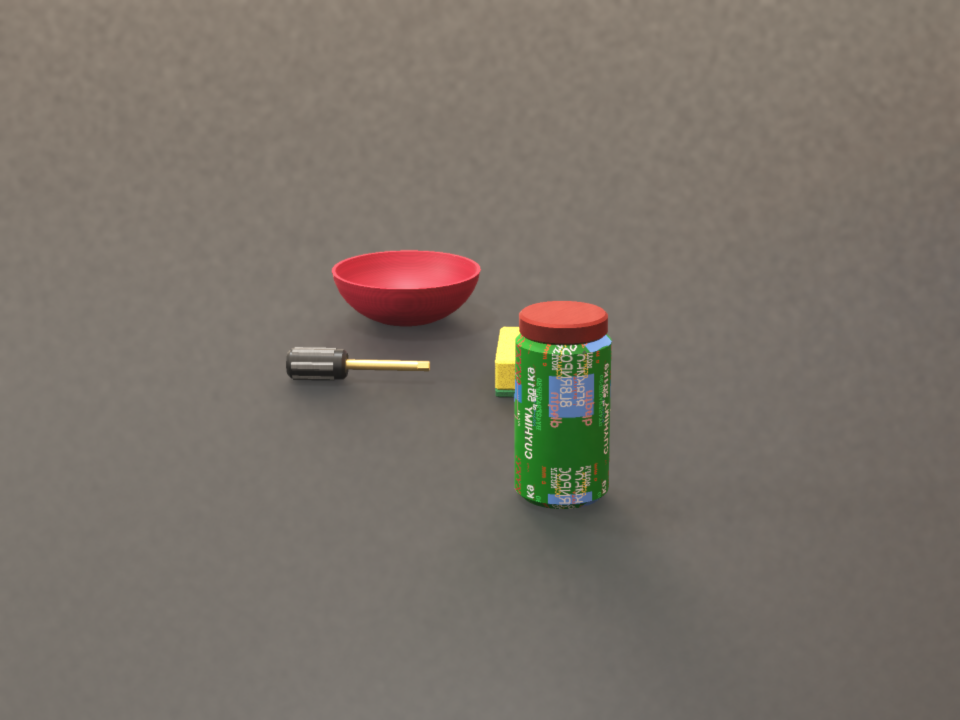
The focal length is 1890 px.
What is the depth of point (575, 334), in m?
1.292
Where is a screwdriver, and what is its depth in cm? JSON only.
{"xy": [338, 364], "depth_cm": 159.3}
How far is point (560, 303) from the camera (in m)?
1.340
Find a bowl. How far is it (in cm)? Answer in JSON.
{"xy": [406, 275], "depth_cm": 183.6}
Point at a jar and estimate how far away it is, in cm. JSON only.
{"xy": [562, 404], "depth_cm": 130.4}
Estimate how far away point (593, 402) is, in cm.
131.1
